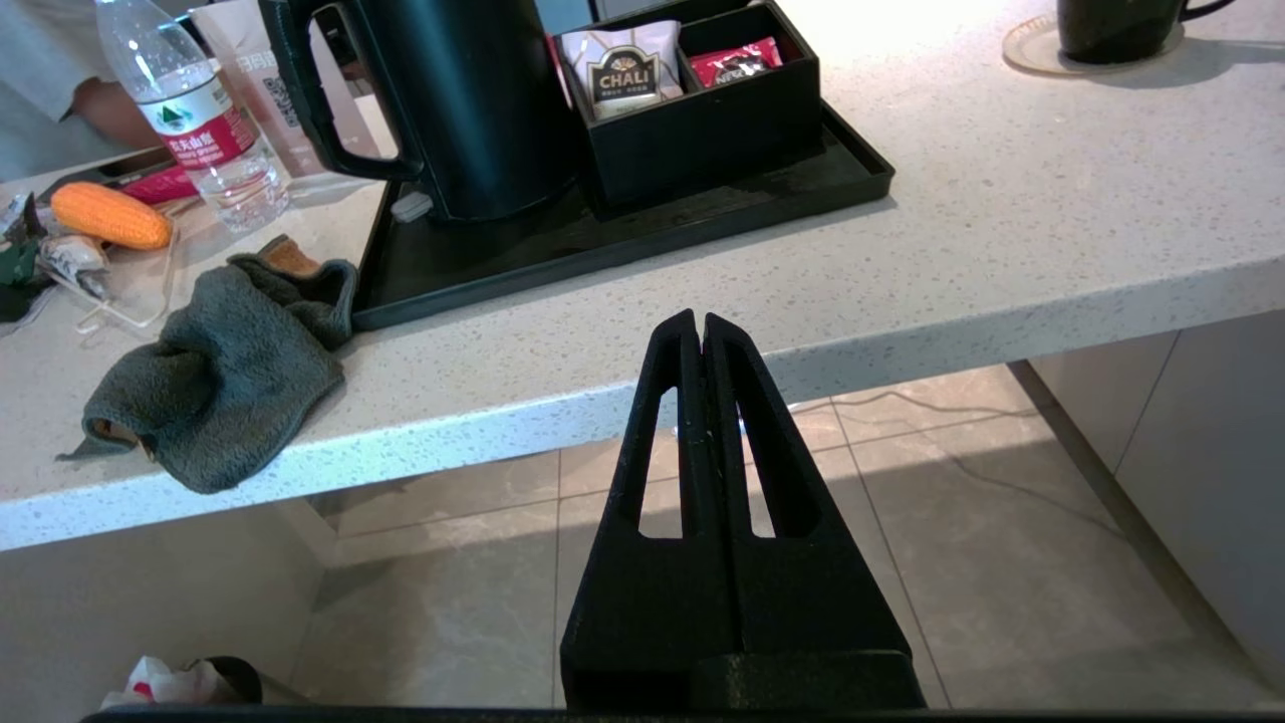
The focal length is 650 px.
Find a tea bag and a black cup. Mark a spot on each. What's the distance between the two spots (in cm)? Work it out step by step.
Tea bag: pixel (622, 61), depth ≈ 48.1 cm
Black cup: pixel (1112, 31), depth ≈ 47.2 cm
Gap in the image plane ≈ 36.0 cm
Depth gap = 48.1 − 47.2 = 0.9 cm
Straight-line distance = √(gap in the image plane² + depth gap²) = √(36.0² + 0.9²) = 36.0 cm
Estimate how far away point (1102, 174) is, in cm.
39.7
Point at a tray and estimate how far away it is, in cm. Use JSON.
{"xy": [439, 267], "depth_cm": 47.5}
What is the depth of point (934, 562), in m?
1.148
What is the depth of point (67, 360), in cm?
49.6
